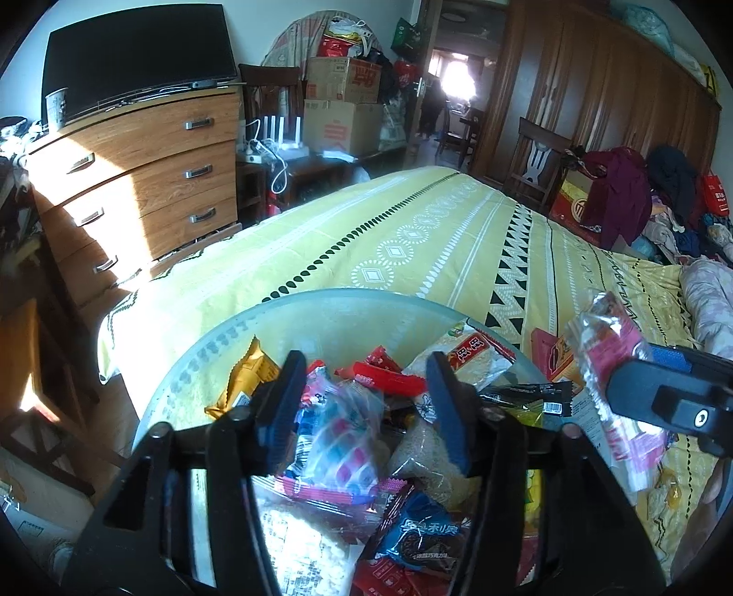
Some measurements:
Question: Do you think pixel x=492, y=108 or pixel x=402, y=225 is closer to the camera?
Answer: pixel x=402, y=225

Question: What depth does the camera see the round translucent bowl near x=321, y=317 at, in cm? Digits only.
Answer: 24.9

Question: Pixel x=416, y=530 is how far from the camera, in cm? Digits only.
Answer: 11.4

Question: Between pixel x=402, y=386 and pixel x=185, y=241, what's closest to the camera?
Answer: pixel x=402, y=386

